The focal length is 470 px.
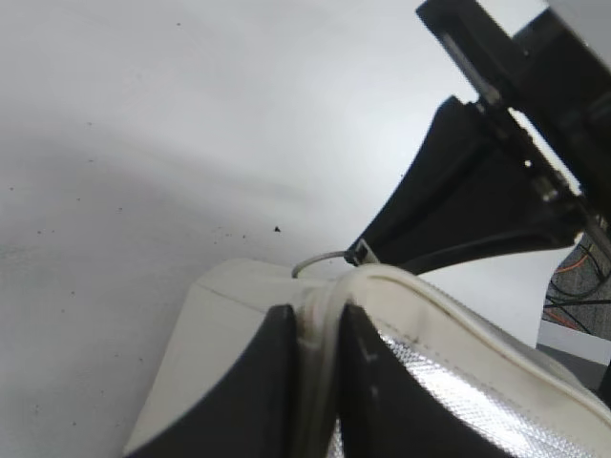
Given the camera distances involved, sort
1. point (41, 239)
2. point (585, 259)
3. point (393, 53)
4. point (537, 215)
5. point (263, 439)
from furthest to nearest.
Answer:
point (585, 259) > point (393, 53) > point (41, 239) > point (537, 215) > point (263, 439)

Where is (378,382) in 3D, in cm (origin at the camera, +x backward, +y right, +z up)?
(-8.2, 1.2, -2.9)

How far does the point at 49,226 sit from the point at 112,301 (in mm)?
48

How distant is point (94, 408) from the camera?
0.754 feet

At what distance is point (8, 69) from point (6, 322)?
0.125 meters

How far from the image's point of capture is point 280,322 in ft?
0.343

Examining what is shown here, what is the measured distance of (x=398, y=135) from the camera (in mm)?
313

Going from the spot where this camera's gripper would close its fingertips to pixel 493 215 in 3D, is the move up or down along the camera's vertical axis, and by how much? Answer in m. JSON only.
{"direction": "up", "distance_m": 0.034}

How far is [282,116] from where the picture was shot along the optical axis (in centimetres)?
28.5

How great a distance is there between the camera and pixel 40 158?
9.32 inches

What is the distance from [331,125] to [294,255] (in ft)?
0.282

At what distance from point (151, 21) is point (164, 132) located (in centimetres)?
6.3

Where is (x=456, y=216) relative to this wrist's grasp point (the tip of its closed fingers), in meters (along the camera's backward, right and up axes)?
(-0.045, 0.050, 0.034)

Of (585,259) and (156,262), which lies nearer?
(156,262)

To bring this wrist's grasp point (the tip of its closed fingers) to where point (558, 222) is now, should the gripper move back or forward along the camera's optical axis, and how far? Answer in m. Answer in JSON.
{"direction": "forward", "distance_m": 0.029}

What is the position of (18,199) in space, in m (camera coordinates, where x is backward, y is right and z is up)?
(-0.231, -0.140, 0.006)

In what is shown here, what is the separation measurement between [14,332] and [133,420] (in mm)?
70

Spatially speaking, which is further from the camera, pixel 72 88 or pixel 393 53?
pixel 393 53

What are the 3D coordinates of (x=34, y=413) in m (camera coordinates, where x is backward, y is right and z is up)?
(-0.221, -0.127, -0.094)

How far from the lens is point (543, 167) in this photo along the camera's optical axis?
151mm

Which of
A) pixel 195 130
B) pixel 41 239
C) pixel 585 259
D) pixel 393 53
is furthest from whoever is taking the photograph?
pixel 585 259

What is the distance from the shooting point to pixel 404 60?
32.2cm

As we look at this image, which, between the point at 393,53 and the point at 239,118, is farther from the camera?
the point at 393,53

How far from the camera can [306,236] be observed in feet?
0.920

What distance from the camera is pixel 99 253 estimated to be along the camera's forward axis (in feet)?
0.788

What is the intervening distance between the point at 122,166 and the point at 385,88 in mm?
173

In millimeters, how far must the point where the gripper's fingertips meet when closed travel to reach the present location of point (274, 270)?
147
